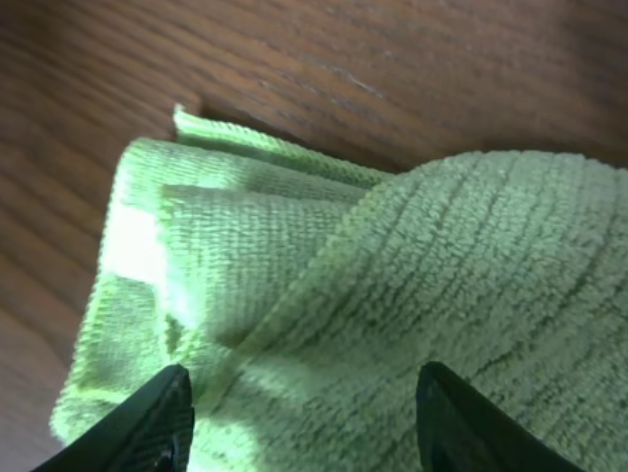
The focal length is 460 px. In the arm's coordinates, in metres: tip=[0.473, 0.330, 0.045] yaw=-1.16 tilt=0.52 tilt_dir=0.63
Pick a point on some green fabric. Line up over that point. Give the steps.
Green fabric: pixel (304, 273)
Going straight down, the gripper lands at: (308, 377)
Offset right in the picture: about -0.001 m
Offset up in the picture: about 0.026 m
Picture right, in the arm's axes = (cos(yaw), sin(yaw)) = (cos(-1.16), sin(-1.16)) = (0.399, -0.917)
Picture up, in the arm's axes = (-sin(yaw), cos(yaw)) = (0.917, 0.399)
Move = offset right * picture right + offset up * picture up = -0.001 * (0.399, -0.917) + 0.026 * (0.917, 0.399) = (0.023, 0.011) m
New position = tip + move = (0.473, 0.330) + (0.023, 0.011) = (0.496, 0.341) m
Distance to move = sqrt(0.023^2 + 0.011^2) = 0.025 m
Already lined up (within 0.02 m)? 0.025 >= 0.02, so no
